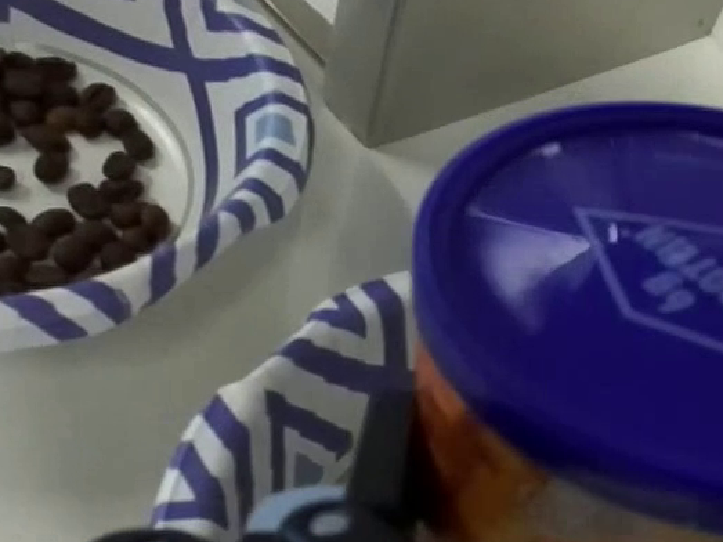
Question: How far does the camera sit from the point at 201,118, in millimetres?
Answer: 277 mm

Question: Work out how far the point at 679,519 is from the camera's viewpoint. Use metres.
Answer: 0.107 m

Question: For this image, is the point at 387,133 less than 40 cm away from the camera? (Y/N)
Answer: Y

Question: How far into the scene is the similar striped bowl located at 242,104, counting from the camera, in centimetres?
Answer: 26.2 cm

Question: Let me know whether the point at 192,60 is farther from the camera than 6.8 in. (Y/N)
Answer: Y

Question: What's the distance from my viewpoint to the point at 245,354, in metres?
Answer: 0.243 m

